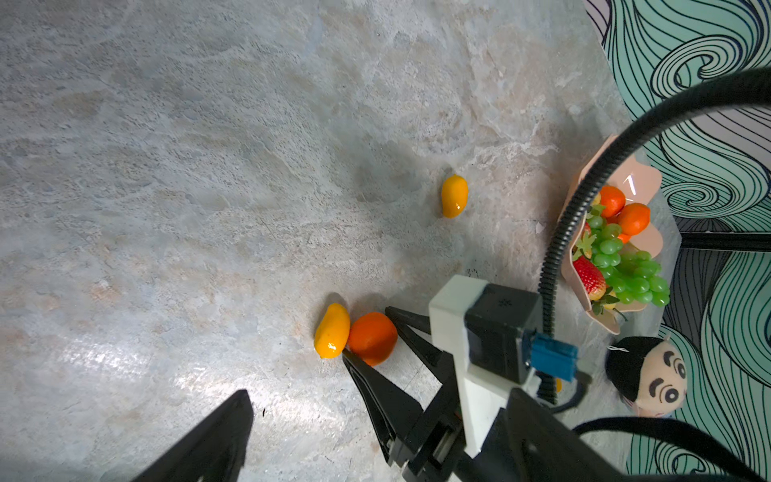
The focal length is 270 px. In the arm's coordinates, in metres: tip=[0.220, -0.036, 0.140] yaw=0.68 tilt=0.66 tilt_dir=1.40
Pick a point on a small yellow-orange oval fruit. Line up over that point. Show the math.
Small yellow-orange oval fruit: at (330, 340)
Spot straight below the gripper: (292, 307)
Error right in the picture ≈ 0.023 m
Error up in the picture ≈ -0.022 m
Picture right, in the arm's axes = (cos(yaw), sin(yaw)) = (cos(0.68), sin(0.68)) = (0.778, 0.629)
Picture up, in the arm's axes = (-sin(yaw), cos(yaw)) = (-0.629, 0.778)
Move = error right × picture right + error up × picture up = 0.023 × (0.778, 0.629) + (-0.022) × (-0.629, 0.778) = (0.032, -0.003) m
Goal = tip + move = (0.220, -0.036) + (0.032, -0.003) = (0.252, -0.039) m
Length of the move = √(0.032² + (-0.003)²) = 0.032 m
Lined up to begin with (within 0.02 m)? 0.032 ≥ 0.02, so no
